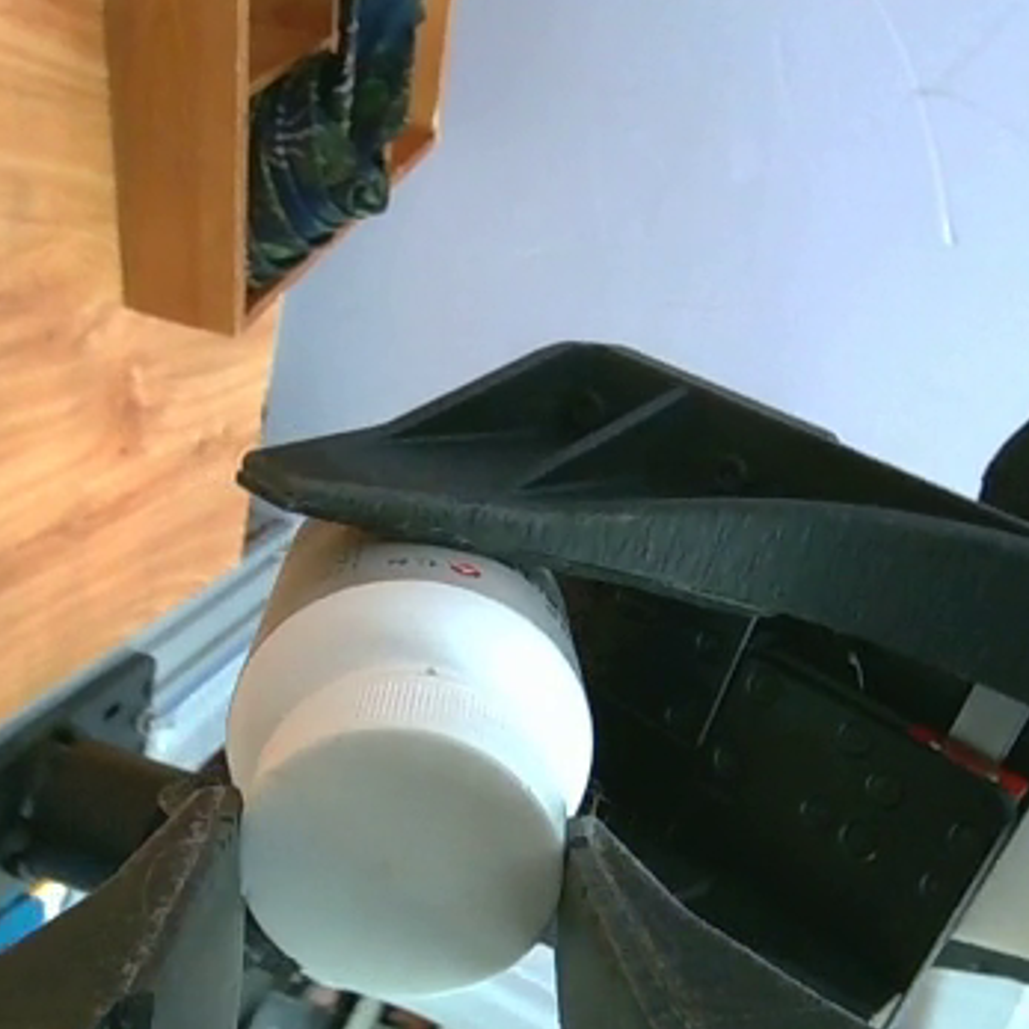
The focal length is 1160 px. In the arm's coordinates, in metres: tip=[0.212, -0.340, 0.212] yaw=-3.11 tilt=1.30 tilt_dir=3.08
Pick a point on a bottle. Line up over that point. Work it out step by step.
Bottle: at (407, 730)
Where the gripper would land: (249, 778)
Offset right in the picture ≈ -0.003 m
Offset up in the picture ≈ 0.026 m
Picture right, in the arm's axes = (cos(yaw), sin(yaw)) = (cos(-3.11), sin(-3.11)) = (-1.000, -0.032)
Picture up, in the arm's axes = (-sin(yaw), cos(yaw)) = (0.032, -1.000)
Move = offset right * picture right + offset up * picture up = -0.003 * (-1.000, -0.032) + 0.026 * (0.032, -1.000) = (0.004, -0.026) m
Goal = tip + move = (0.212, -0.340) + (0.004, -0.026) = (0.216, -0.366) m
Length of the move = sqrt(0.004^2 + (-0.026)^2) = 0.026 m
Already lined up (within 0.02 m)? 0.026 >= 0.02, so no
